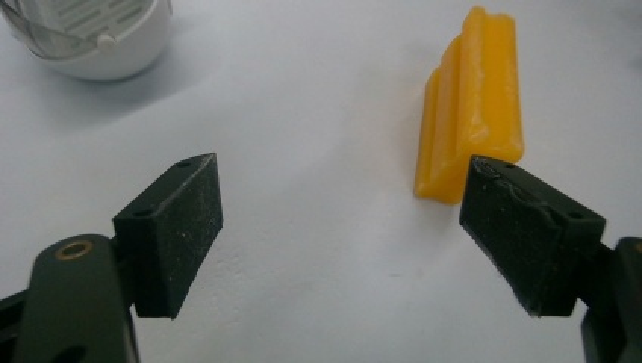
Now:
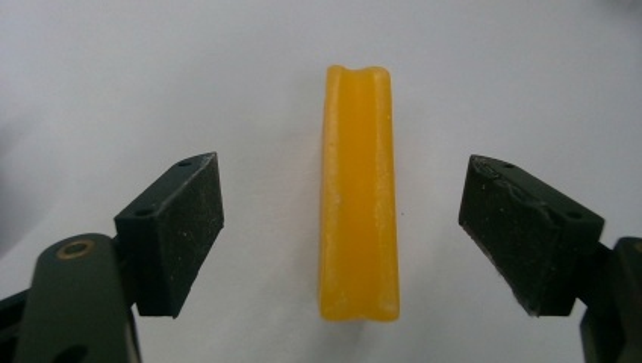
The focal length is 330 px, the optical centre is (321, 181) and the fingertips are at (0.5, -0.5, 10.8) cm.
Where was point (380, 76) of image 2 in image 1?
[509, 26]
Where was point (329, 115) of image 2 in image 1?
[471, 53]
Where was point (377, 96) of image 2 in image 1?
[507, 42]
